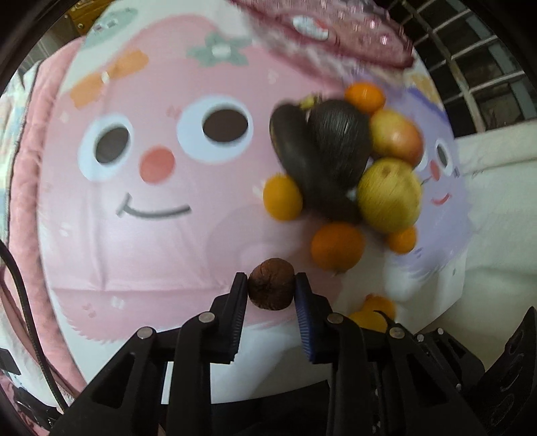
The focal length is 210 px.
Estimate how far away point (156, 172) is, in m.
0.15
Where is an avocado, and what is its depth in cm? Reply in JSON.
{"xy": [338, 127], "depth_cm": 13.9}
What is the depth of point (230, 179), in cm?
17.0
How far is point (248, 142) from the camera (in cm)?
17.2
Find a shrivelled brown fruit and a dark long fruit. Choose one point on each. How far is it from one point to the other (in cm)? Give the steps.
Shrivelled brown fruit: at (271, 283), depth ≈ 11.6 cm
Dark long fruit: at (295, 150), depth ≈ 14.6 cm
Offset in the image plane ≈ 9.2 cm
Depth offset = 14.6 - 11.6 = 3.0 cm
Straight-line distance = √(offset in the image plane² + depth offset²) = √(9.2² + 3.0²) = 9.7 cm
